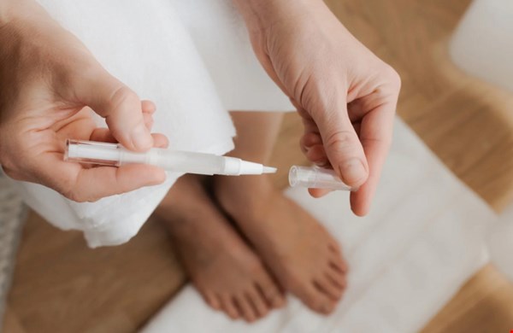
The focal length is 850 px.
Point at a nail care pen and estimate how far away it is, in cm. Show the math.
Position in the image: (160, 160)
Endpoints: (66, 149), (274, 170)
Size in the image = sqrt((274 - 66)**2 + (170 - 149)**2) = 209 px
Physical size ~ 12.1 cm
Depth = focal length * physical size / size in the image = 850 * 12.1 / 209 = 49.2 cm
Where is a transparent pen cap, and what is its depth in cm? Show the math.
Position in the image: (315, 178)
Endpoints: (289, 173), (356, 189)
Size in the image = sqrt((356 - 289)**2 + (189 - 173)**2) = 69 px
Physical size ~ 4.4 cm
Depth = focal length * physical size / size in the image = 850 * 4.4 / 69 = 54.2 cm
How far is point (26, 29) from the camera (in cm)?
49.8
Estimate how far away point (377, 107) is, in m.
0.56
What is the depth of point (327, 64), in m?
0.55
